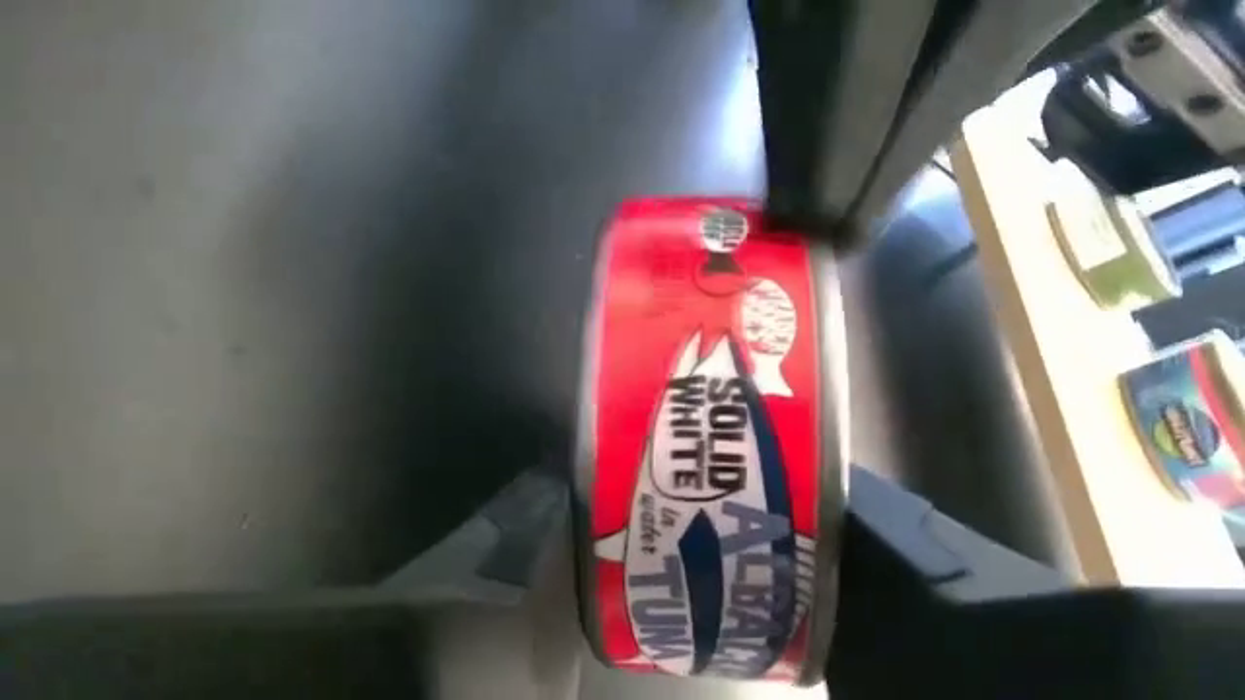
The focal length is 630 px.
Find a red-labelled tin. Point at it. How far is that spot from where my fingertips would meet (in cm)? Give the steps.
Where the fingertips would meet: pixel (698, 459), depth ~ 10.9 cm
Red-labelled tin: pixel (711, 459), depth ~ 7.6 cm
Forward = object depth - fingertip depth = 7.6 - 10.9 = -3.3 cm
Right of the fingertips ~ -0.2 cm
Down from the fingertips ~ -0.5 cm
Total distance = sqrt(forward**2 + right**2 + down**2) = sqrt((-3.3)**2 + (-0.2)**2 + (-0.5)**2) = 3.3 cm
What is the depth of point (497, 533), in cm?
7.0
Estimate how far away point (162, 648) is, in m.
0.034
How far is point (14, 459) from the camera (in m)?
0.092
